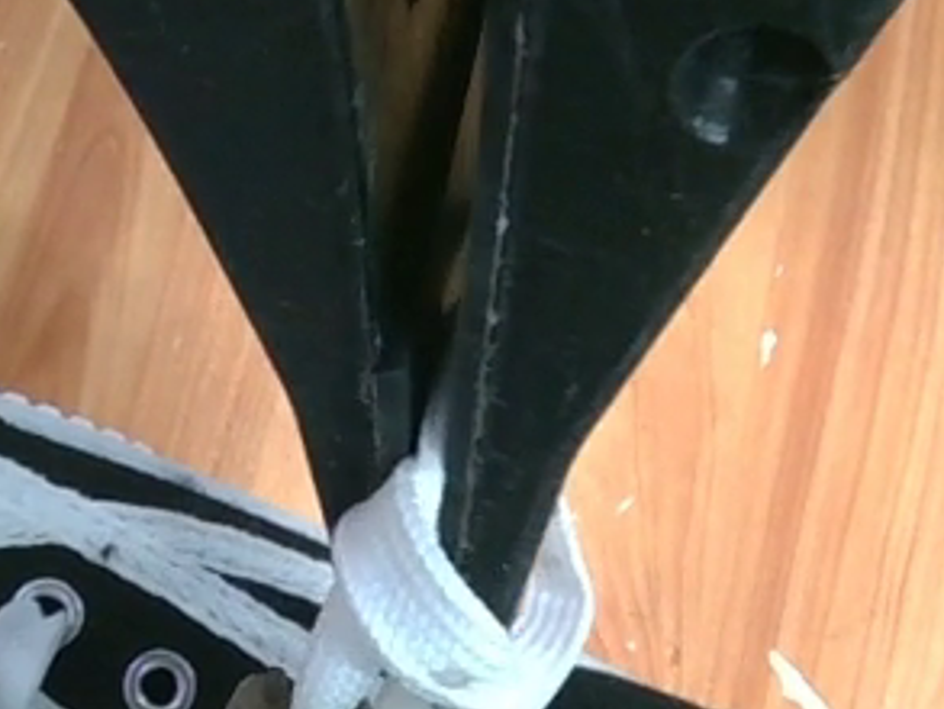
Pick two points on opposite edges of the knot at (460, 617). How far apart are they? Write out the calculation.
Real size ≈ 2.2 cm
Opposite edges: (334, 585), (580, 649)
Size in pixels = √((580 − 334)² + (649 − 585)²) = 254 px
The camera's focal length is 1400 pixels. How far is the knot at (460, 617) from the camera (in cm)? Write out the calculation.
Distance = focal length × real size / size in pixels = 1400 × 2.2 / 254 = 12.1 cm
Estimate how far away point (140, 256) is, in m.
0.22
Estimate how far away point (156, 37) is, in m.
0.08
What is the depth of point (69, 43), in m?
0.22
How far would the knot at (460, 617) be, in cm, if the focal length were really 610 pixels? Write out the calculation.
Distance = focal length × real size / size in pixels = 610 × 2.2 / 254 = 5.3 cm
